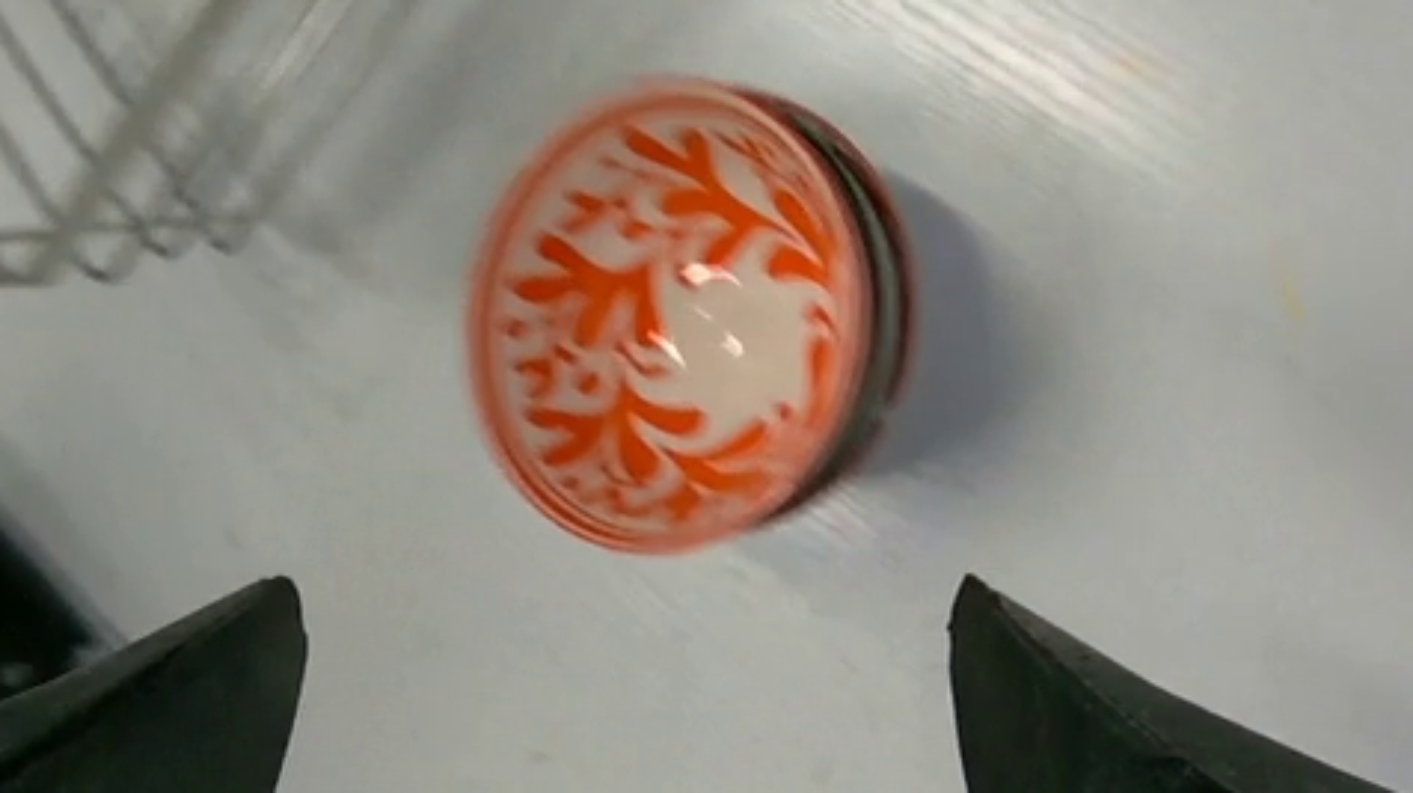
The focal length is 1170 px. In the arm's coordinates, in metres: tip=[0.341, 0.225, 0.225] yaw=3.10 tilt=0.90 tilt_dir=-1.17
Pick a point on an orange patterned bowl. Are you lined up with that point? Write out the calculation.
Orange patterned bowl: at (687, 310)
Where the gripper would land if lowered vertically: (1004, 472)
Offset right in the picture ≈ -0.080 m
Offset up in the picture ≈ 0.046 m
Picture right, in the arm's axes = (cos(yaw), sin(yaw)) = (cos(3.10), sin(3.10)) = (-0.999, 0.042)
Picture up, in the arm's axes = (-sin(yaw), cos(yaw)) = (-0.042, -0.999)
Move = offset right * picture right + offset up * picture up = -0.080 * (-0.999, 0.042) + 0.046 * (-0.042, -0.999) = (0.078, -0.049) m
Goal = tip + move = (0.341, 0.225) + (0.078, -0.049) = (0.419, 0.176) m
Length of the move = sqrt(0.078^2 + (-0.049)^2) = 0.092 m
Lined up (within 0.02 m)? 0.092 >= 0.02, so no
